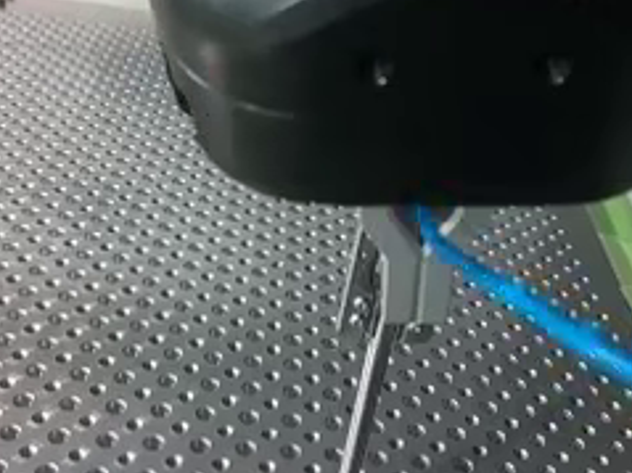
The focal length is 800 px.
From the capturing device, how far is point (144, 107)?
0.655m

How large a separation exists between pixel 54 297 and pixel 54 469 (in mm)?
118

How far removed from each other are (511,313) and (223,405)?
7.45 inches

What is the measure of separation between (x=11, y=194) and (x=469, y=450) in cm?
32.5

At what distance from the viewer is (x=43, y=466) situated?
0.336 meters

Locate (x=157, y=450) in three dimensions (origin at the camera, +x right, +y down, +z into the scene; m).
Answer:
(-0.069, 0.093, 0.350)

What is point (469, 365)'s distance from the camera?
0.425 metres

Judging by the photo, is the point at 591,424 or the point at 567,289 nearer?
the point at 591,424

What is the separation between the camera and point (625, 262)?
1.783 ft

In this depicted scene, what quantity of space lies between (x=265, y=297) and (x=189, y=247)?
0.217ft

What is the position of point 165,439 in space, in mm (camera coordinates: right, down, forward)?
(-66, 90, 355)

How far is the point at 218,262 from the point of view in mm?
479

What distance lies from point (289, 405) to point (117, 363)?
0.086m

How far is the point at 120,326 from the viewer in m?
0.418

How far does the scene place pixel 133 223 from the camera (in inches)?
19.95

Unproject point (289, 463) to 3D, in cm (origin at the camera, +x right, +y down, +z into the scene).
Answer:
(-1.2, 10.0, 35.2)

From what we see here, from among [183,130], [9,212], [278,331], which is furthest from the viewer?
[183,130]

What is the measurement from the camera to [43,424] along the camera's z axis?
0.355 metres

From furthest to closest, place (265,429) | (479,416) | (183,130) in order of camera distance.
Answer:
1. (183,130)
2. (479,416)
3. (265,429)

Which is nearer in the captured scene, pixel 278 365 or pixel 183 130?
pixel 278 365

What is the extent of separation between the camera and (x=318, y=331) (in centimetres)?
43.4

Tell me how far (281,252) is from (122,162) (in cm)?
14.9

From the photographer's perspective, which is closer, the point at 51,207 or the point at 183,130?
the point at 51,207
